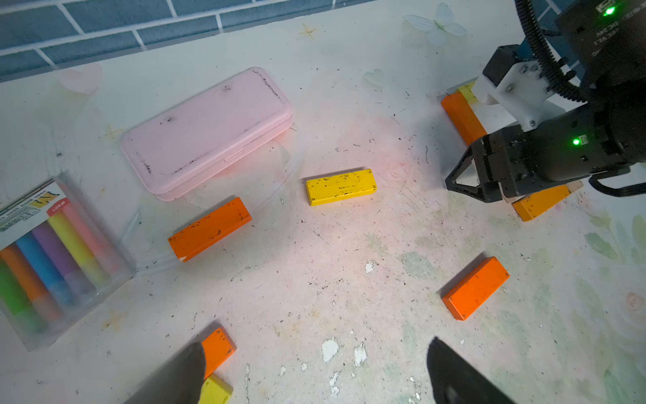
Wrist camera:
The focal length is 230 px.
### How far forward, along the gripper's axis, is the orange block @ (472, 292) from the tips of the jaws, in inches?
5.6 in or so.

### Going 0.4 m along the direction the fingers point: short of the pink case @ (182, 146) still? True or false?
false

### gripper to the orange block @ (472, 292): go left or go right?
That's right.

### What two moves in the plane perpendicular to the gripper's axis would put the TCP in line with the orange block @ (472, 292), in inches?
The gripper should go 7.4 in to the right and 4.5 in down.

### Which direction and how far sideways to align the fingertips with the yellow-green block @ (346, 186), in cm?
From here, 3.9 cm to the right.

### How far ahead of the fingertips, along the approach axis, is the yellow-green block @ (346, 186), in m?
0.213 m in the pointing direction.

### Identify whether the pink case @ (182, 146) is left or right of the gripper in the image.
left

